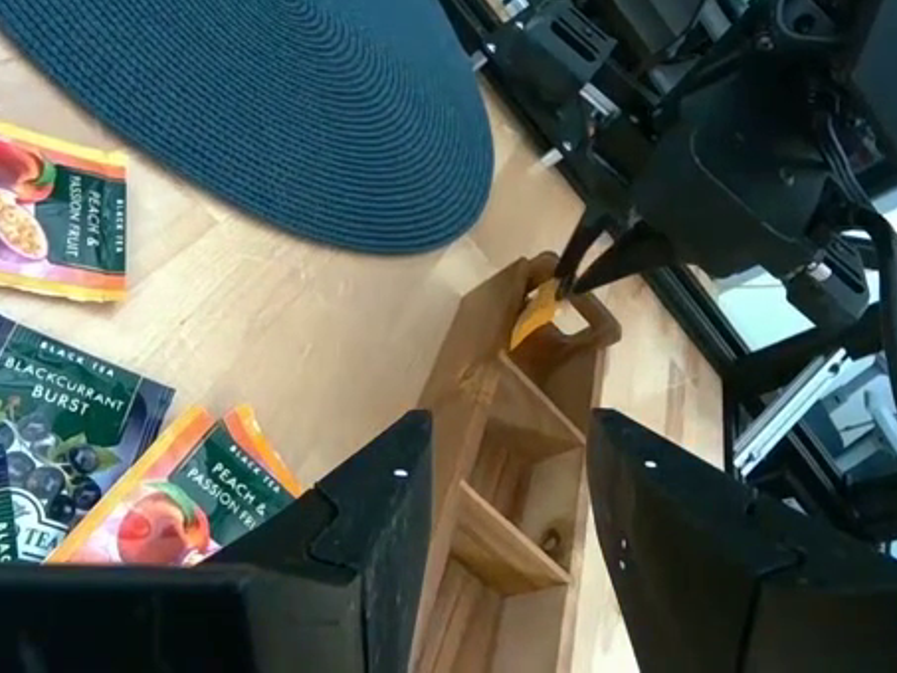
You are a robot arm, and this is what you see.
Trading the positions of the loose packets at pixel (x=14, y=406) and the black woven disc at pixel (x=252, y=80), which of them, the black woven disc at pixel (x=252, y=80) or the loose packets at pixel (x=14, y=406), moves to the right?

the loose packets

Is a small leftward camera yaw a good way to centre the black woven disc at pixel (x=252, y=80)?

yes

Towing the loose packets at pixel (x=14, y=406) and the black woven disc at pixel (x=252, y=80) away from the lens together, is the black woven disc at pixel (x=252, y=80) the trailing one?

no

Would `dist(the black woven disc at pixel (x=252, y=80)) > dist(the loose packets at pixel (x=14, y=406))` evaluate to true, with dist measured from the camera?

yes

